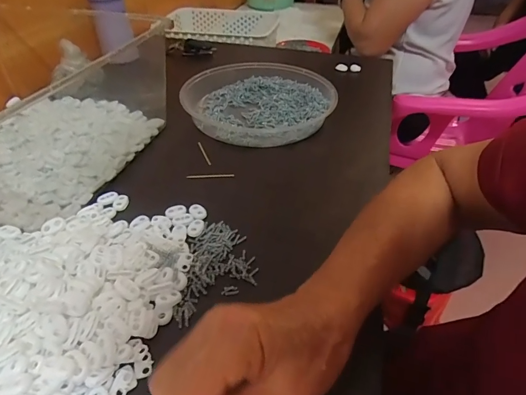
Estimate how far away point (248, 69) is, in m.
0.554
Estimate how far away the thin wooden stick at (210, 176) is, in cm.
44.3
